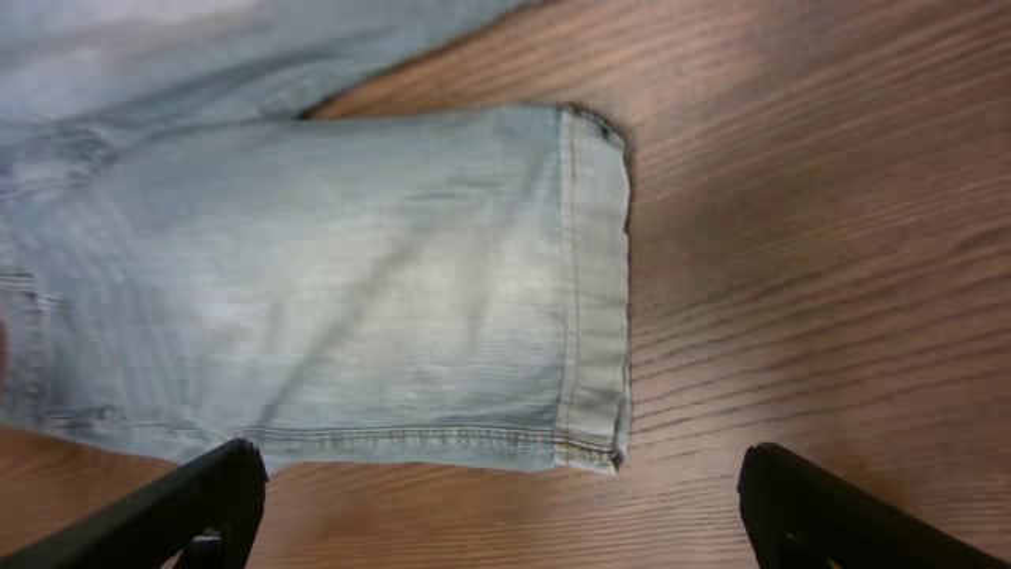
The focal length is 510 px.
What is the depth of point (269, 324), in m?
0.348
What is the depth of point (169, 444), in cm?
41.6
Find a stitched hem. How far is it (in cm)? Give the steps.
Location: (594, 402)
Edges: (591, 468), (597, 115)
Span in the image = √((597 − 591)² + (468 − 115)²) = 353 px
Real span ≈ 18.1 cm
Distance from the camera = focal length × real span ÷ span in the image = 510 × 18.1 ÷ 353 = 26.2 cm
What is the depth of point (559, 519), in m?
0.316
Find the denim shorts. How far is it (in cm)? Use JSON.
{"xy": [327, 290], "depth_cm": 32.5}
